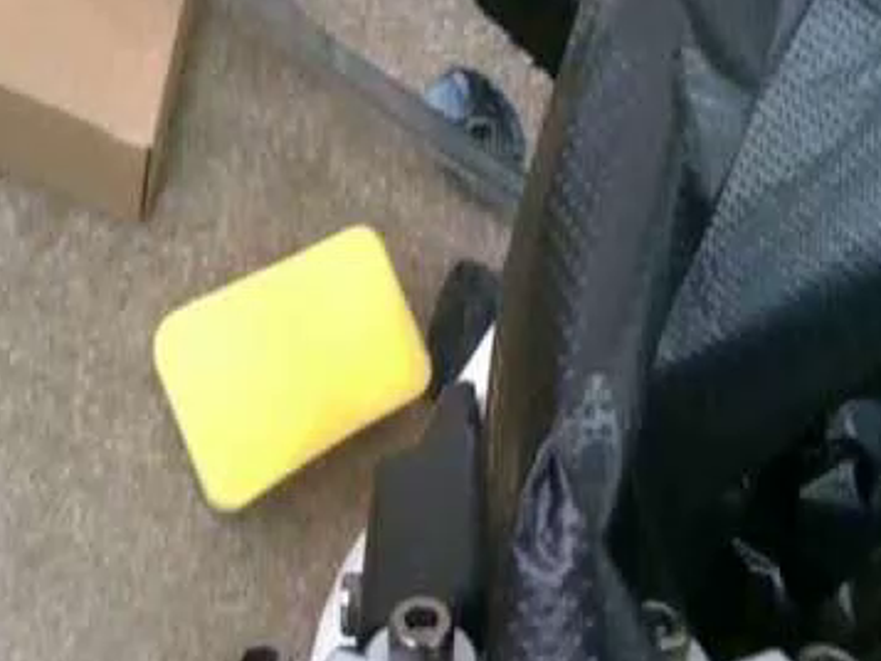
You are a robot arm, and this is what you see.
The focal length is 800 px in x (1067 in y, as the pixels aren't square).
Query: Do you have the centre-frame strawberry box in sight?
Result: No
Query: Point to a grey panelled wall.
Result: No grey panelled wall visible
